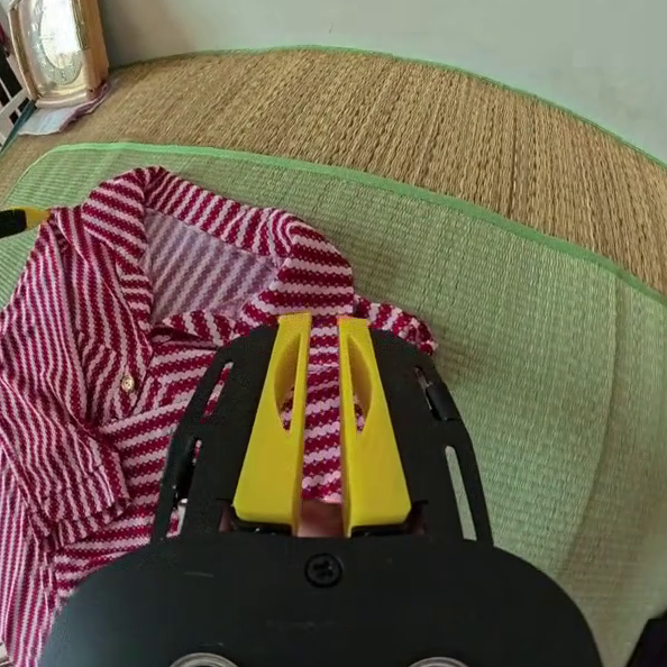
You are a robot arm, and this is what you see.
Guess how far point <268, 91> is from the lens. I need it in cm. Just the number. 30.5
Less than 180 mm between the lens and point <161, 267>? no
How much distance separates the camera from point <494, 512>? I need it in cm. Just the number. 16.7
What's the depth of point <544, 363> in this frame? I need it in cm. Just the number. 19.3
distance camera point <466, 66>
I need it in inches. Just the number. 11.2
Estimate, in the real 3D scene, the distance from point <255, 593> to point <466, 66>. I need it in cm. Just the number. 47.4
